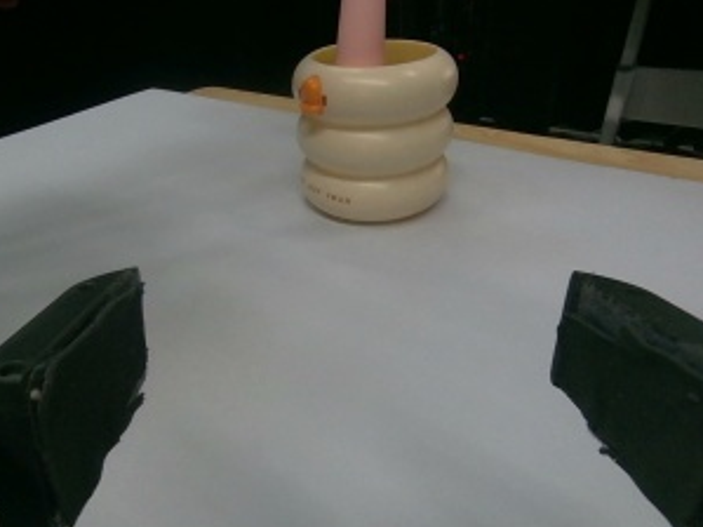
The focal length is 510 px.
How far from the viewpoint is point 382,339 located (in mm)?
248

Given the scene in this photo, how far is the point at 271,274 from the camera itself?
11.62 inches

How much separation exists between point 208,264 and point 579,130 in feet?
5.640

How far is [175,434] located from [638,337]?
0.584 feet

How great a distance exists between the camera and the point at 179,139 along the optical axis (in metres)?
0.494

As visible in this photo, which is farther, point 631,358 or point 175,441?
point 175,441

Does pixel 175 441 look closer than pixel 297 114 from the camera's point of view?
Yes

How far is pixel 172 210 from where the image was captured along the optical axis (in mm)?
368

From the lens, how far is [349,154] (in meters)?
0.312

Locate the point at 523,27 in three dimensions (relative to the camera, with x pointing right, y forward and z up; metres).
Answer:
(0.535, 1.678, 0.745)

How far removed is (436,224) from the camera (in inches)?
13.35

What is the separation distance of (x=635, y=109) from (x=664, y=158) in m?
1.297

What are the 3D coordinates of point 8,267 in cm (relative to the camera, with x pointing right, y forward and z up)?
(-22.2, 30.8, -0.2)

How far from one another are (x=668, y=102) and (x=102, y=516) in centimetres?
174.9

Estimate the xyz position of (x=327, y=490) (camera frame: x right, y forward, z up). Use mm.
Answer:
(-9, 181, -81)

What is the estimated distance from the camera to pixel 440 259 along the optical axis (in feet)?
0.997

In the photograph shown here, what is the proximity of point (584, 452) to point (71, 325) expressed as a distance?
0.188 m

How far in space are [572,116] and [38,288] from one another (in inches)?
68.83

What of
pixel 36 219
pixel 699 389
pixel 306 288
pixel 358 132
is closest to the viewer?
pixel 699 389

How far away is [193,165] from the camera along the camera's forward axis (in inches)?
17.28

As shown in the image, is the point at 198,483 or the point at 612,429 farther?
the point at 198,483

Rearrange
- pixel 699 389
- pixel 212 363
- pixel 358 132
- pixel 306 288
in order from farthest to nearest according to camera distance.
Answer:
pixel 358 132
pixel 306 288
pixel 212 363
pixel 699 389

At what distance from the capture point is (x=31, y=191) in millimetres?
404
